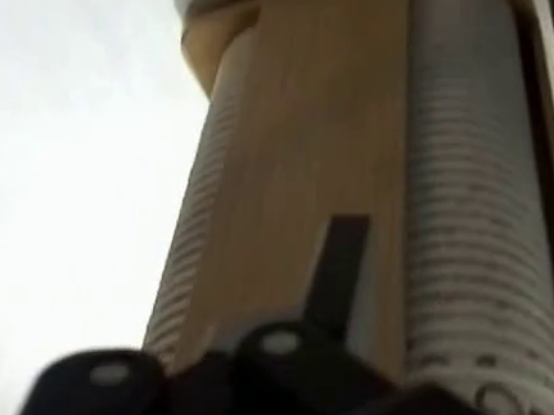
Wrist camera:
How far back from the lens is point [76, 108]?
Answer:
Maybe 27.0 inches.
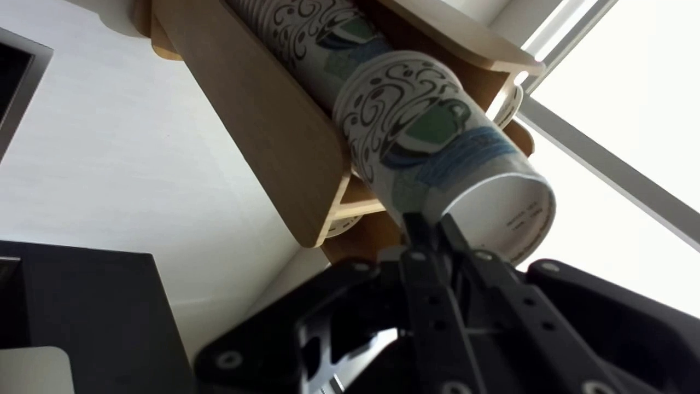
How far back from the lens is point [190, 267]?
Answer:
Maybe 37.1 inches.
